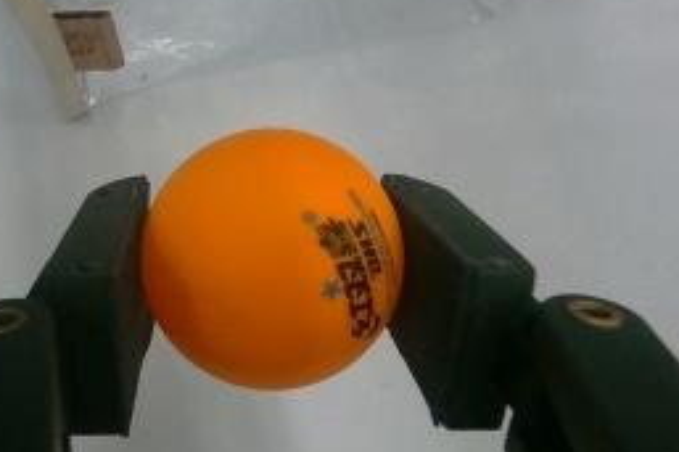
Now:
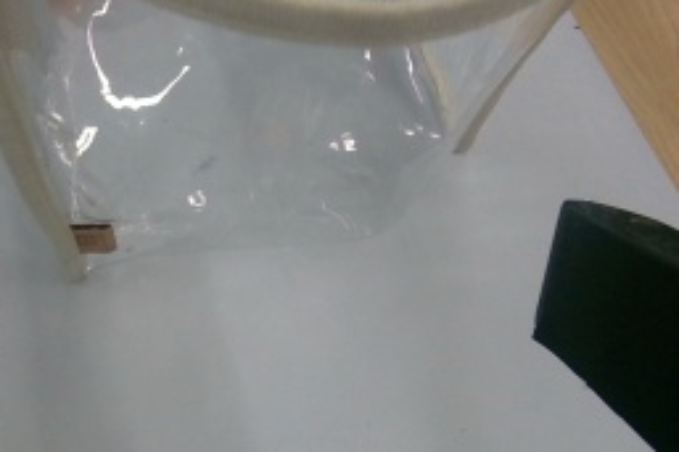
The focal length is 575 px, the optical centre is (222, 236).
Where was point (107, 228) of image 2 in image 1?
[104, 18]
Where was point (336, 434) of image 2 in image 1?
hidden
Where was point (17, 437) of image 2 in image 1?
hidden
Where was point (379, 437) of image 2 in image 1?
hidden
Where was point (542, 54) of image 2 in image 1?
out of view
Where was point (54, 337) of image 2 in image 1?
[49, 187]
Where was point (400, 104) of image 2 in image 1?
out of view
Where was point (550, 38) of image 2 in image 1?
out of view
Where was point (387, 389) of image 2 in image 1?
hidden
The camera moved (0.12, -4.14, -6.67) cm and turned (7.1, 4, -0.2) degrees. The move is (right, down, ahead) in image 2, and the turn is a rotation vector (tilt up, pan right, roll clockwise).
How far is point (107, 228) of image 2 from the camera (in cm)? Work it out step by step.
Same point in image 1: (104, 18)
Lens distortion: small
With the camera's turn undone = (104, 18) rotated by (-7.1, -4, 0.2) degrees = (67, 93)
Disparity in y = 93 - 228 = -135 px
Pixels from centre = 93 - 236 = -143 px
Depth = (focal length × move down - pixels from centre × move ahead) / disparity = (575 × (-4.14) - (-143) × (-6.67)) / (-135) = (-2380.5 - 953.81) / (-135) = -3334.31 / (-135) = 24.7 cm
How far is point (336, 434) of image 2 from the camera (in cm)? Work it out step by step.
Same point in image 1: hidden, so can't triangulate
Depth ≈ 27.3 cm
